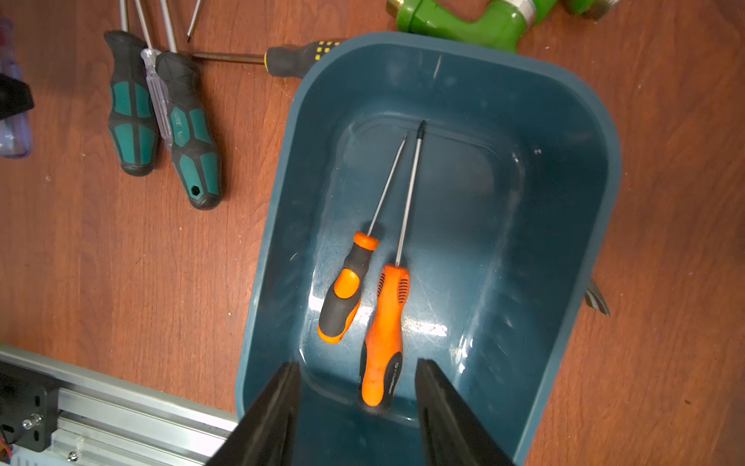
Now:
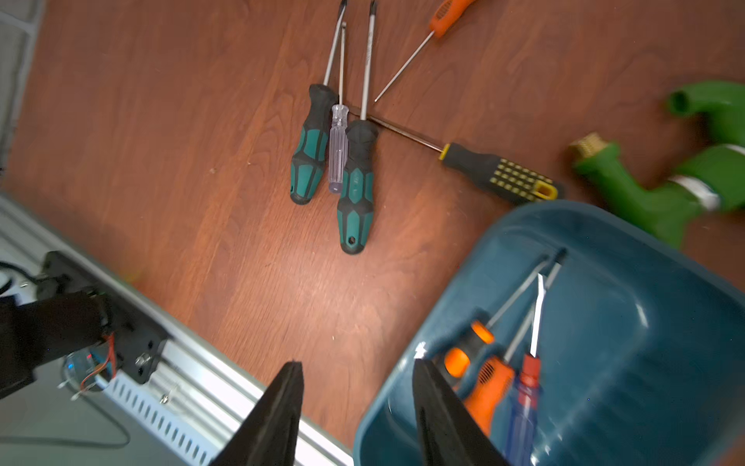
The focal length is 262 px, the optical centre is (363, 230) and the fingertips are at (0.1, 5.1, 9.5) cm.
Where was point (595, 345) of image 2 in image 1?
[483, 213]
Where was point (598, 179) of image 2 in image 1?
[422, 27]
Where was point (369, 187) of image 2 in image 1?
[200, 127]
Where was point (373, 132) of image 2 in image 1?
[188, 65]
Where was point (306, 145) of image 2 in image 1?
[117, 102]
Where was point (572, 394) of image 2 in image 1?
[478, 274]
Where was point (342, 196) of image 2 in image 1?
[172, 146]
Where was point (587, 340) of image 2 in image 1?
[474, 210]
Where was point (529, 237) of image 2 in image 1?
[384, 123]
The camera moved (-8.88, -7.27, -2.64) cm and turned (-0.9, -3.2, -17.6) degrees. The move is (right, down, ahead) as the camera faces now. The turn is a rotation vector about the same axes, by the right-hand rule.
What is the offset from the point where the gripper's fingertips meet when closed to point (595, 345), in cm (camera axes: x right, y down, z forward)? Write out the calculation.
In image 1: (483, 213)
Lens distortion: small, but non-square pixels can throw off triangulation
Estimated depth ≈ 21.0 cm
Right of the camera ≈ 18.7 cm
Down from the camera ≈ 8.6 cm
From the fingertips = (right, down, depth) − fingertips = (18.7, 8.6, 21.0) − (0.1, 5.1, 9.5) = (18.6, 3.5, 11.5) cm
Between the fingers? no
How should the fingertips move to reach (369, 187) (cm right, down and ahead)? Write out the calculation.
In image 1: (200, 127)
Lens distortion: small
Corrected for the turn = (200, 127) rotated by (0.9, 3.2, 17.6) degrees = (256, 84)
Disparity in x = 256 − 369 = -113 px
Pixels from centre = 256 − 363 = -107 px
Depth = (focal length × move right − pixels from centre × move ahead) ÷ disparity = (262 × (-8.88) − (-107) × (-2.64)) ÷ (-113) = (-2326.56 − 282.48) ÷ (-113) = -2609.04 ÷ (-113) = 23.1 cm
Right of the camera ≈ 0.5 cm
Down from the camera ≈ -3.5 cm
From the fingertips = (right, down, depth) − fingertips = (0.5, -3.5, 23.1) − (0.1, 5.1, 9.5) = (0.4, -8.6, 13.6) cm
Between the fingers? no
